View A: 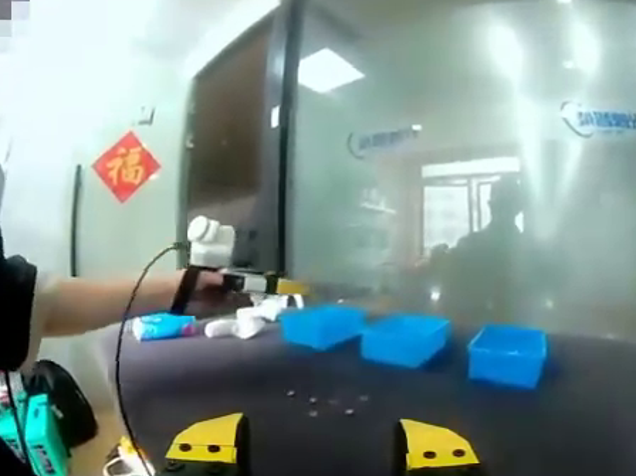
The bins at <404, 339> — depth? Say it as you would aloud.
Forty-three centimetres

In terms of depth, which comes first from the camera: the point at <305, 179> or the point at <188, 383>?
The point at <188, 383>

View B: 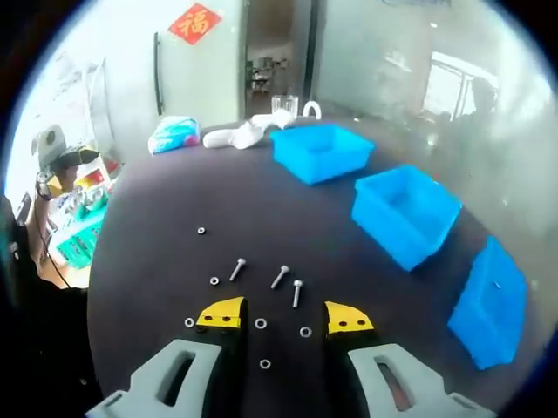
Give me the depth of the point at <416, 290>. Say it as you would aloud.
Fifteen centimetres

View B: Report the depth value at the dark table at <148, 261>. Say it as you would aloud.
Sixteen centimetres

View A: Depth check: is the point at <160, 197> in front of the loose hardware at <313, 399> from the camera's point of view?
No

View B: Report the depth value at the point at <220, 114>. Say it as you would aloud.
One hundred thirty-six centimetres

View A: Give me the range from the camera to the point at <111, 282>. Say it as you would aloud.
Thirty-five centimetres

